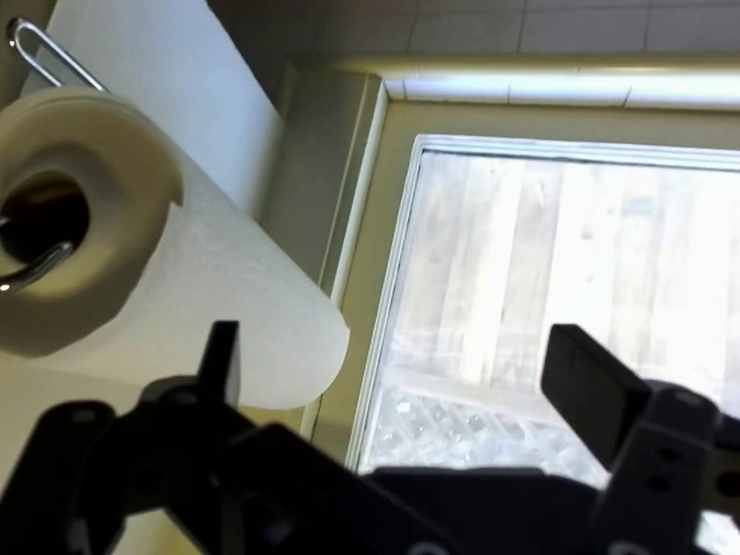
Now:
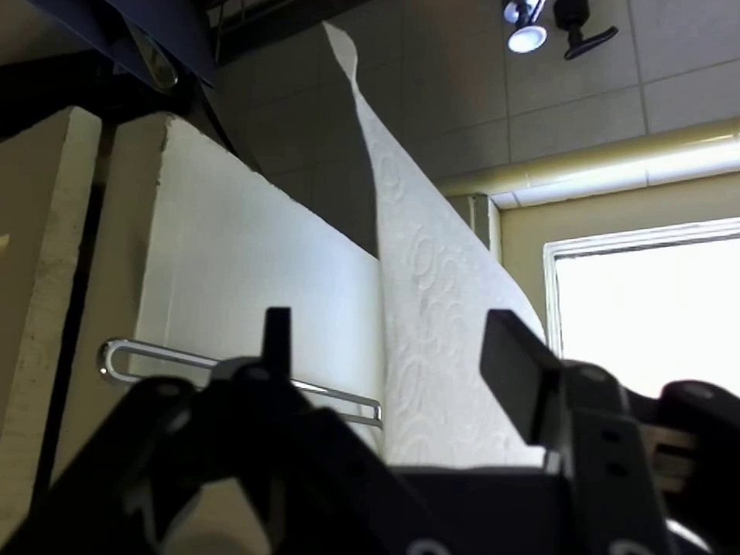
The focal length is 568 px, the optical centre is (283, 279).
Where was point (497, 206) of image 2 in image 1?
[387, 93]
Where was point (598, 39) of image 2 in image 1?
out of view
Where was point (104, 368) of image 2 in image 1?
[12, 41]
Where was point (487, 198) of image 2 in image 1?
[380, 81]
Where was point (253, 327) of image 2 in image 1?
[149, 97]
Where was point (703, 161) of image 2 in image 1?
[551, 87]
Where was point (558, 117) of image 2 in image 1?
[455, 22]
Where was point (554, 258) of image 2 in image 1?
[422, 151]
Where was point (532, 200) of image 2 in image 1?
[417, 95]
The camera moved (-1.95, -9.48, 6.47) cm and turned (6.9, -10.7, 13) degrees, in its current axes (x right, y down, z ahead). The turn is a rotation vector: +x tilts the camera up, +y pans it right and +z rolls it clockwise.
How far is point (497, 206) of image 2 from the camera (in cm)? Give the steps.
Same point in image 1: (387, 93)
Lens distortion: small
Corrected for the turn = (387, 93) rotated by (-6.9, 10.7, -13) degrees = (457, 129)
Disparity in y = 129 - 206 = -77 px
Pixels from centre = 129 - 279 = -150 px
Depth = (focal length * move down - pixels from centre * move ahead) / disparity = (568 * (-9.48) - (-150) * 6.47) / (-77) = (-5384.64 - (-970.5)) / (-77) = -4414.14 / (-77) = 57.3 cm
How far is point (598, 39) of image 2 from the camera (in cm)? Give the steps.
Same point in image 1: out of view, so can't triangulate
Estimated depth ≈ 47.2 cm
